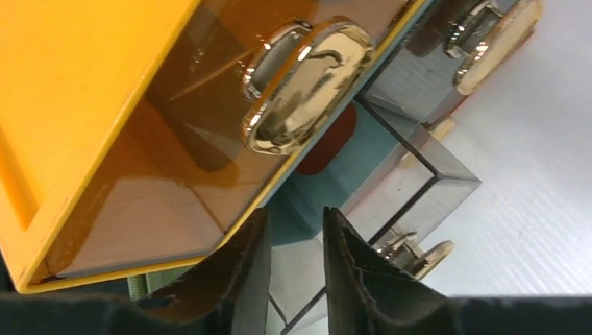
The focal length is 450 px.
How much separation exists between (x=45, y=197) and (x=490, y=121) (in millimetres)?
236

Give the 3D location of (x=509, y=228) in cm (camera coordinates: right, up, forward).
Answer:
(12.3, -3.5, 25.7)

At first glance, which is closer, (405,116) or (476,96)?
(405,116)

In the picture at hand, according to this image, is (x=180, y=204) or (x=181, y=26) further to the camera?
(x=180, y=204)

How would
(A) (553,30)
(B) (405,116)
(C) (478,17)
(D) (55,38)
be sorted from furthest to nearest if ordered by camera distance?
(A) (553,30) → (B) (405,116) → (C) (478,17) → (D) (55,38)

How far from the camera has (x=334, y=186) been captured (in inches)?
8.75

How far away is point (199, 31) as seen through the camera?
0.090 m

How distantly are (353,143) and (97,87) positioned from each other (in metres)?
0.137

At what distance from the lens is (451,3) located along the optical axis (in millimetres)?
139

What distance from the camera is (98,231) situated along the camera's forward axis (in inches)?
4.54

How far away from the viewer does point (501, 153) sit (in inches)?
10.22

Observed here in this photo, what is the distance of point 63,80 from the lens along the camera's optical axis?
0.109 m

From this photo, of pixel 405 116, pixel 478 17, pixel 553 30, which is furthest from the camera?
pixel 553 30

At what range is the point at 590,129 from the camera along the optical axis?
0.777 ft

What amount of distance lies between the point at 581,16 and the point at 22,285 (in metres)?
0.280

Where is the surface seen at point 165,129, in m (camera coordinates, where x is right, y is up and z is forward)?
(-0.030, 0.009, 0.105)

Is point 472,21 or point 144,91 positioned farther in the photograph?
point 472,21

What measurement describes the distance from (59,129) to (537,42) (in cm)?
24.8

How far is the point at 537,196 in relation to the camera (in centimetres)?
25.0

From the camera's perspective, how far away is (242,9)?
0.308ft

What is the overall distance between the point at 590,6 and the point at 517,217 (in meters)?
0.120

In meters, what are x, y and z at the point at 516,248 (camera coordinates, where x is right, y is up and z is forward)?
(0.126, -0.046, 0.254)

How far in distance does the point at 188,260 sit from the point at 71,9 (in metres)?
0.088
